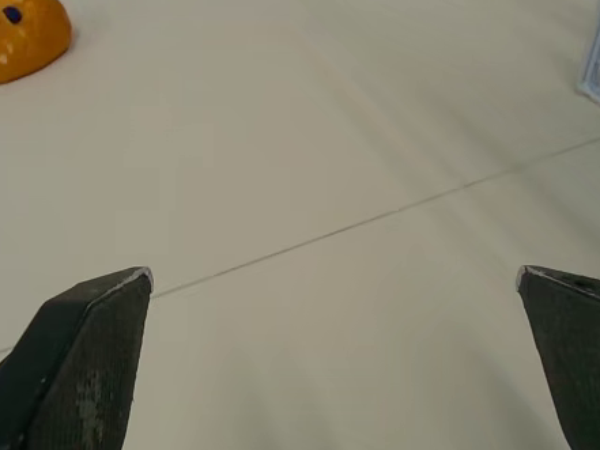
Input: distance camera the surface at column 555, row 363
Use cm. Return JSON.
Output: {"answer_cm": 9.0}
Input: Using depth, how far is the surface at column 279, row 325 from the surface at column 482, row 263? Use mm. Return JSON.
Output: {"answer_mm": 86}
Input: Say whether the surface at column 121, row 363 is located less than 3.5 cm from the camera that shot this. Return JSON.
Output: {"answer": false}
